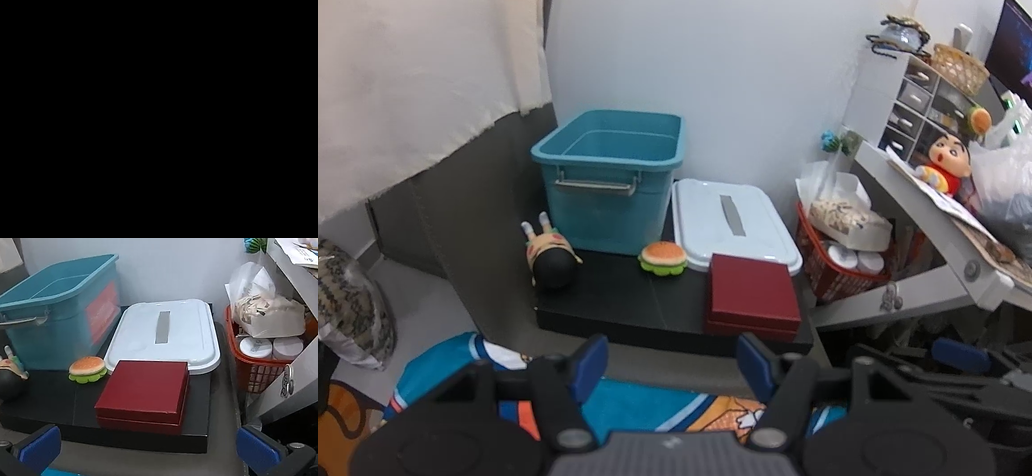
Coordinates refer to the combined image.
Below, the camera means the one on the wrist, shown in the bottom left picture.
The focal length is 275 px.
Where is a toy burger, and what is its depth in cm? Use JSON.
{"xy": [87, 369], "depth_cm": 43.3}
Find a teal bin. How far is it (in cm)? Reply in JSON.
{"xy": [58, 313], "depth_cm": 41.0}
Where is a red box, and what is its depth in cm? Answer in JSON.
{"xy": [145, 395], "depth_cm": 34.8}
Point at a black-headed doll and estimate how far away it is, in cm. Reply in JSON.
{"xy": [7, 377], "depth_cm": 41.0}
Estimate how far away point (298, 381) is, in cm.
25.4
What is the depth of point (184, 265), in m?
0.611
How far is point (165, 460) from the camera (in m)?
0.352
